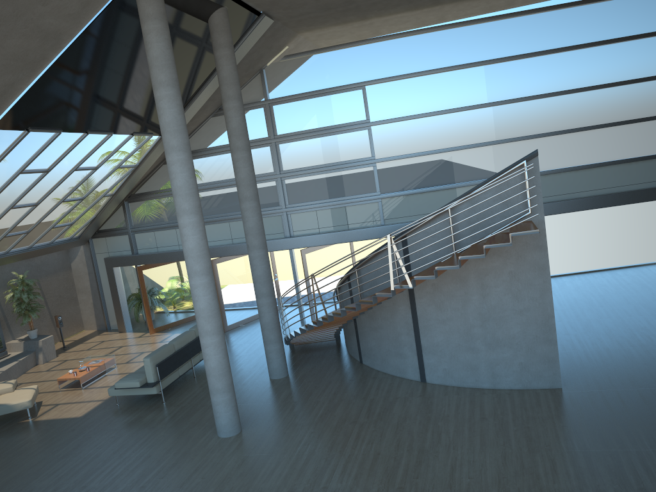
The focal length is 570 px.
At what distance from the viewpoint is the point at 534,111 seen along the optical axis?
13.4 meters

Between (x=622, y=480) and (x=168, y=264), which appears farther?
(x=168, y=264)

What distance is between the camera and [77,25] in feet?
26.5

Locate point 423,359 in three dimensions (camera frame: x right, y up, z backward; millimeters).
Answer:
(1621, -1914, -9616)

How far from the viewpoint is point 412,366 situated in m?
9.82

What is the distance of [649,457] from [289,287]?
14.2 metres

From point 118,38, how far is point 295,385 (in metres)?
6.60

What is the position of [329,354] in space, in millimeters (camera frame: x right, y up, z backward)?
(34, -2285, -11956)

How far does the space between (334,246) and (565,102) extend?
6650mm

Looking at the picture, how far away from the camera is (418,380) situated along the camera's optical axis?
9.79 metres

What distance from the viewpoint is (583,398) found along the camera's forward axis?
324 inches

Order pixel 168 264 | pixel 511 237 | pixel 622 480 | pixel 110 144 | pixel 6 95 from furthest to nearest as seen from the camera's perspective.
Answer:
1. pixel 168 264
2. pixel 110 144
3. pixel 6 95
4. pixel 511 237
5. pixel 622 480

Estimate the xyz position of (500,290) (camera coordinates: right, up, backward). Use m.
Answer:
(2.63, -0.68, -8.69)

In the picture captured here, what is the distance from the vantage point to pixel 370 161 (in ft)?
45.6

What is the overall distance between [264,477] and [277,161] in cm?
870

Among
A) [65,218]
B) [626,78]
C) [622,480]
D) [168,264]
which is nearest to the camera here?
[622,480]

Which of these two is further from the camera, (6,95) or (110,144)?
(110,144)

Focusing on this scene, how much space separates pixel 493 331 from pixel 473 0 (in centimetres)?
816

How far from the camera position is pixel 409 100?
13.6 meters

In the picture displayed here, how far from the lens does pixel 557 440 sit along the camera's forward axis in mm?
7207

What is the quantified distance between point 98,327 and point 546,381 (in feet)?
45.4

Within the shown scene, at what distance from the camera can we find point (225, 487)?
7.31 m
